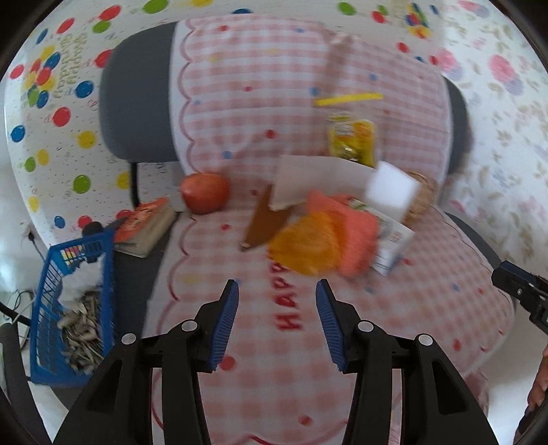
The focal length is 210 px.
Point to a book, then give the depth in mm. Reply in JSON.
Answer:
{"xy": [146, 229], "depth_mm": 249}

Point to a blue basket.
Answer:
[74,308]

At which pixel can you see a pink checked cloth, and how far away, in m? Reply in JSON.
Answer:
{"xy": [260, 342], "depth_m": 0.172}

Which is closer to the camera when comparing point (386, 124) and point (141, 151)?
point (141, 151)

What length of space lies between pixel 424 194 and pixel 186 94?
0.435 metres

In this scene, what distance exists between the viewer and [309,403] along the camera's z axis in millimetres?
128

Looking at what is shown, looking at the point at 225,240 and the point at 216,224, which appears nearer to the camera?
the point at 225,240

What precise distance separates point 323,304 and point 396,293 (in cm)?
16.6

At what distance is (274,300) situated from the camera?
0.207 meters

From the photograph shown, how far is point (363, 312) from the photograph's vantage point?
191 mm

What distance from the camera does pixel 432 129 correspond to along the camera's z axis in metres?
0.324

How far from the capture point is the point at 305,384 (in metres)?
0.142

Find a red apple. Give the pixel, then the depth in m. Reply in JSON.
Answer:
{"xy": [206, 192], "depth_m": 0.310}

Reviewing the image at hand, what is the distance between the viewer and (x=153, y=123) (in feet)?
0.861

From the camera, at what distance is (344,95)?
27.3 cm

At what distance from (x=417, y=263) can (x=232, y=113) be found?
0.356 meters

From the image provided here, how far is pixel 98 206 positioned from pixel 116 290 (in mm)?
327

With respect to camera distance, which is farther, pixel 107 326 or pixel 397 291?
pixel 397 291

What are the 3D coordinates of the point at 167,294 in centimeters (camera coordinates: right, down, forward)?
(-11.8, 6.7, 20.4)

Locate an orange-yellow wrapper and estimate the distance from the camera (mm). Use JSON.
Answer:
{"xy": [308, 243], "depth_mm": 235}

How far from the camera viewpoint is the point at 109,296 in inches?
5.24

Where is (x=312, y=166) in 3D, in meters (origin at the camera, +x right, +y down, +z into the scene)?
(0.055, -0.099, 0.300)
